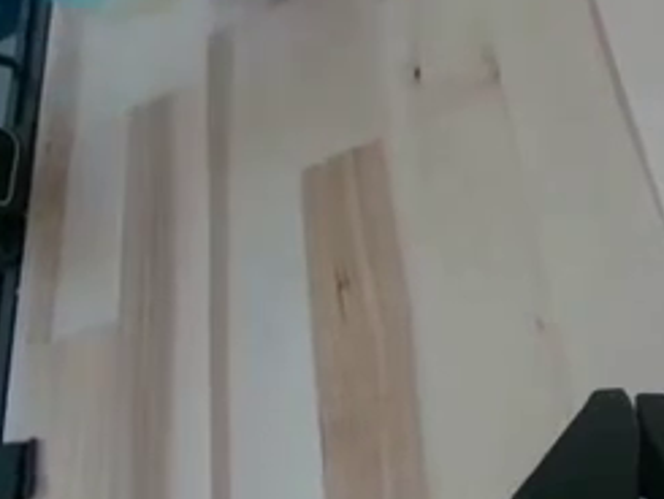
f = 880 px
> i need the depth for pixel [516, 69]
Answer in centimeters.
about 33.7 centimeters
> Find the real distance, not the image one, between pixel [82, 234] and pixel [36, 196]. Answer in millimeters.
about 44 millimeters
